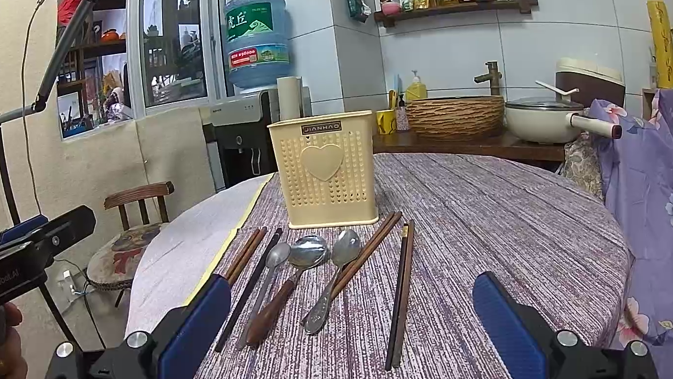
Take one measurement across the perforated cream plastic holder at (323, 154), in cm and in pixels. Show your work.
Actual span ~ 13.0 cm
Opposite edges: (279, 176), (373, 167)
Span in pixels = sqrt((373 - 279)**2 + (176 - 167)**2) = 94 px
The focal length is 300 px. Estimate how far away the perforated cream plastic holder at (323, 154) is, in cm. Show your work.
Distance from the camera = focal length * actual span / span in pixels = 300 * 13.0 / 94 = 41.5 cm
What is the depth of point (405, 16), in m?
1.22
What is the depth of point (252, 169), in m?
1.14
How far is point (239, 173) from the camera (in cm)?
121.1
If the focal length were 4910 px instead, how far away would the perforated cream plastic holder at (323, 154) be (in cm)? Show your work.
Distance from the camera = focal length * actual span / span in pixels = 4910 * 13.0 / 94 = 679.0 cm
